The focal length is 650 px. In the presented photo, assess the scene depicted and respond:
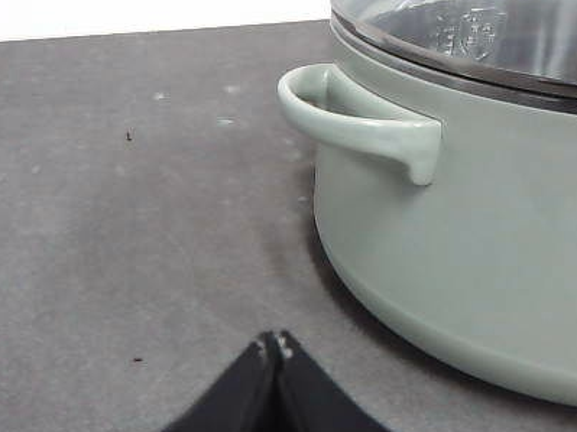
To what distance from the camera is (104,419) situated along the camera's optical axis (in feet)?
0.872

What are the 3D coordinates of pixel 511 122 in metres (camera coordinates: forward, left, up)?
(0.208, -0.070, 0.029)

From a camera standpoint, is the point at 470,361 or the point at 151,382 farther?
the point at 151,382

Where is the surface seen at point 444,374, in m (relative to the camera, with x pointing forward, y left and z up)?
(0.288, -0.068, -0.069)

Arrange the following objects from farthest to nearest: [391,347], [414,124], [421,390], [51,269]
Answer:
[51,269] → [391,347] → [421,390] → [414,124]

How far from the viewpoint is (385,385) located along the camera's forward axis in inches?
11.15

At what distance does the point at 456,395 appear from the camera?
278mm

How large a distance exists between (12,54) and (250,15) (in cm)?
26.7

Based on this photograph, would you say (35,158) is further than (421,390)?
Yes

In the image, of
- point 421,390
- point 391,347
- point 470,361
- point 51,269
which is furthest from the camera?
point 51,269

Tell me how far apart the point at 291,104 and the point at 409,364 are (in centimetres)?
13.2

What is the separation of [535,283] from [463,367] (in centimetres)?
5.7

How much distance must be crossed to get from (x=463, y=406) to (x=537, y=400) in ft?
0.103

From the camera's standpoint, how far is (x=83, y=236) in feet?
1.244

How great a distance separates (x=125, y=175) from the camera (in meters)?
0.442

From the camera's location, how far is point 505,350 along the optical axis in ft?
0.805

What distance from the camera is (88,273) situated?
13.74 inches

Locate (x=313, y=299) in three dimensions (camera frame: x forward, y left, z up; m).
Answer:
(0.331, -0.012, -0.042)

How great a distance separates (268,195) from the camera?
1.373ft

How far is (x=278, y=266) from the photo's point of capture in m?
0.355

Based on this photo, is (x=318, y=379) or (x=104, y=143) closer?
(x=318, y=379)

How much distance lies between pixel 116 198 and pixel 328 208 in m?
0.171

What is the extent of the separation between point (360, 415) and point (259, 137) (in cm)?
40.8
